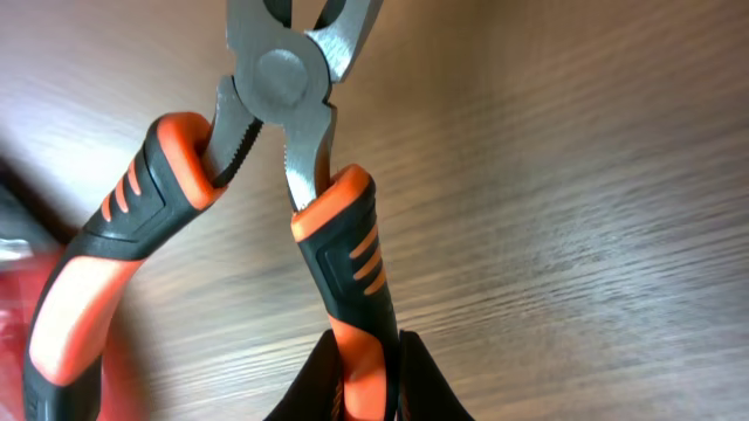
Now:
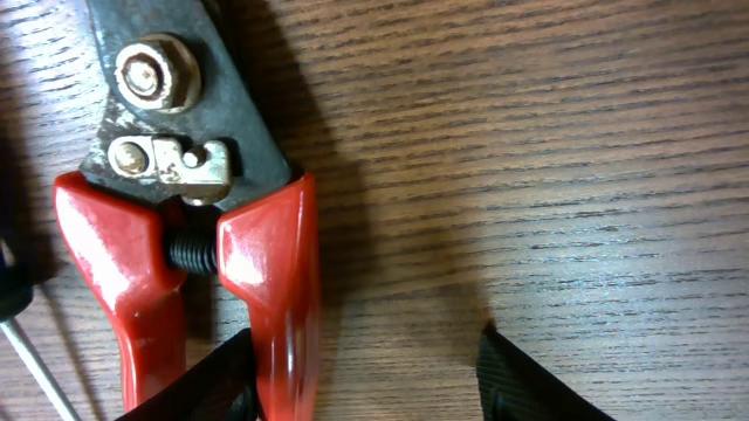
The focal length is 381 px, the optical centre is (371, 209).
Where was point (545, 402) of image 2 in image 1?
on the gripper
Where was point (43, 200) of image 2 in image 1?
out of view
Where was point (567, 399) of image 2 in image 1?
on the gripper
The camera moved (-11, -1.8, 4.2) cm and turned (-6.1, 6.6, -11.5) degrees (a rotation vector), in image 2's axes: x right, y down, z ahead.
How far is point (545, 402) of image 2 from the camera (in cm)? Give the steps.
Same point in image 1: it moves with the camera, so can't triangulate
Estimated depth ≈ 6.0 cm
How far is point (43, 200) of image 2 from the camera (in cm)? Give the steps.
Same point in image 1: out of view, so can't triangulate
Estimated depth ≈ 8.7 cm
